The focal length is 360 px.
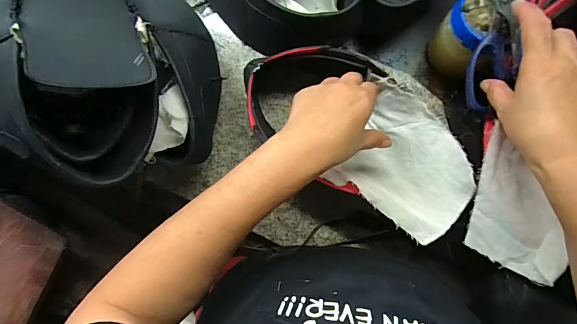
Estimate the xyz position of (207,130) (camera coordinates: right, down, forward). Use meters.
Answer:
(-0.095, -0.035, 0.410)

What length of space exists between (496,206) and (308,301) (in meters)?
0.231

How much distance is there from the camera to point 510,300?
38.1cm

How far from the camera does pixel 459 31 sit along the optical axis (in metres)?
0.411

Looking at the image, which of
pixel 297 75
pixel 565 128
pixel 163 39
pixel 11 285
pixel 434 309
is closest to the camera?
pixel 434 309

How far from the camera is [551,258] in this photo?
359 millimetres

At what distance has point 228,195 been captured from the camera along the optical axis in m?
0.298

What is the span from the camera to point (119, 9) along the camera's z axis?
30.9 cm

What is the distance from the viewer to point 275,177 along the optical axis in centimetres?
29.7

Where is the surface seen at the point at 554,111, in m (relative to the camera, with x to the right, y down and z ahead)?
(0.216, -0.041, 0.314)

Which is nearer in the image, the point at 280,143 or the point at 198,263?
the point at 198,263

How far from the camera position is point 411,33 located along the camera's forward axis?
0.514 meters

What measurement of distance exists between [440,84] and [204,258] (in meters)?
0.388

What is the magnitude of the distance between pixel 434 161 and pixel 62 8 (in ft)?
1.302

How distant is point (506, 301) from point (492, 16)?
0.293 m

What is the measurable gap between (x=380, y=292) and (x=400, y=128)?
0.698 feet

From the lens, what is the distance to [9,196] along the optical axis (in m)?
0.690

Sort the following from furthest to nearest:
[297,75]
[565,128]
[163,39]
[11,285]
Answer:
[11,285], [297,75], [163,39], [565,128]

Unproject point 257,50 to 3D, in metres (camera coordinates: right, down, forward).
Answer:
(-0.044, -0.150, 0.488)

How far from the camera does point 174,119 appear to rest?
364 millimetres

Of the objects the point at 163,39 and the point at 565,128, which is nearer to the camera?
the point at 565,128

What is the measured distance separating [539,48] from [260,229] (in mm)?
344

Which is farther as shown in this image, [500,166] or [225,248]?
[500,166]
